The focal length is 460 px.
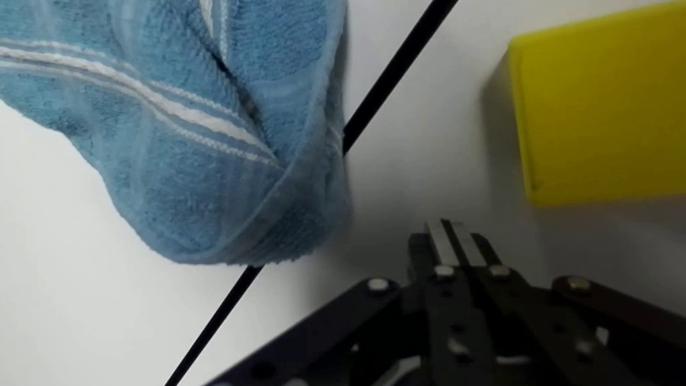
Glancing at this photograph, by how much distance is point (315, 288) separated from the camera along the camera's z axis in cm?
23.3

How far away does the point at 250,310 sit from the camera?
0.824 feet

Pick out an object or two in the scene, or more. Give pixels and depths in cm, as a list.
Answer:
- cloth [192, 114]: 15.6 cm

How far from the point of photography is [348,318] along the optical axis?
10.6cm

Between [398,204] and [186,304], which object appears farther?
[186,304]

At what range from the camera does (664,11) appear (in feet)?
0.391

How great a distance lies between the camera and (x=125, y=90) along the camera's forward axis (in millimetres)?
182

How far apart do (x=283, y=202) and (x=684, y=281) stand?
0.154 m

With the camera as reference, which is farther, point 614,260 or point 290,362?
point 614,260

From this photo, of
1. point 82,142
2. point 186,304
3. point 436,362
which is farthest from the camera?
point 186,304

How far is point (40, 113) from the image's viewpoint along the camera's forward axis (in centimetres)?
21.3

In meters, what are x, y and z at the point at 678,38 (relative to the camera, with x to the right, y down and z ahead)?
(0.088, -0.041, 0.120)

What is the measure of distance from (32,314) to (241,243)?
254 mm

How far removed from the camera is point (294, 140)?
0.528 feet

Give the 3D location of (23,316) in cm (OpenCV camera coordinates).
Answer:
(-21.8, 8.4, 32.1)

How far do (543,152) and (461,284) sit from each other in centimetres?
5.3

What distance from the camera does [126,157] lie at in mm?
190

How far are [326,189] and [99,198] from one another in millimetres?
173
